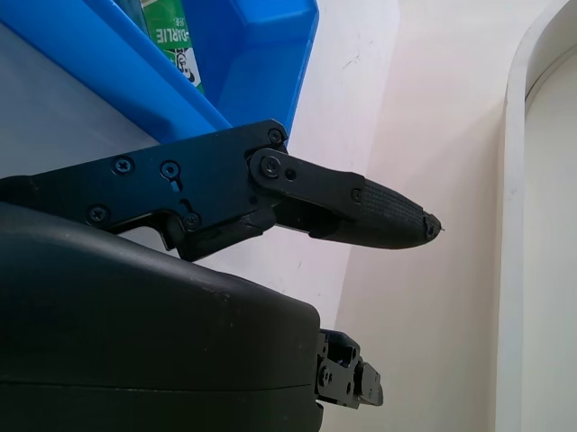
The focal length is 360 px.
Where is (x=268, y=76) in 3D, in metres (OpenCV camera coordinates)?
(-0.022, -0.114, 0.286)

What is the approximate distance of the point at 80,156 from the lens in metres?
0.200

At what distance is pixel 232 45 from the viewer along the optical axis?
0.306 meters

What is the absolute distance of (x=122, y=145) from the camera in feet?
0.734

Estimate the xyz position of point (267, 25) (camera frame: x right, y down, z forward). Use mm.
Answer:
(-26, -173, 318)

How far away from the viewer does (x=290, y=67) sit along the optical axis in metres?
0.285

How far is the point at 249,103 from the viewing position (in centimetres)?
27.9

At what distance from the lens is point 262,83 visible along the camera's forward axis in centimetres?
28.4

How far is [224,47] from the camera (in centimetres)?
29.7

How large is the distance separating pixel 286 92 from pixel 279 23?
0.088 metres

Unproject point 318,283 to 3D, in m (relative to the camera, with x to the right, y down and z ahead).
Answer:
(0.036, 0.107, 0.565)

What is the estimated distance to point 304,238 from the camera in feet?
1.665

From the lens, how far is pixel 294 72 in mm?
282
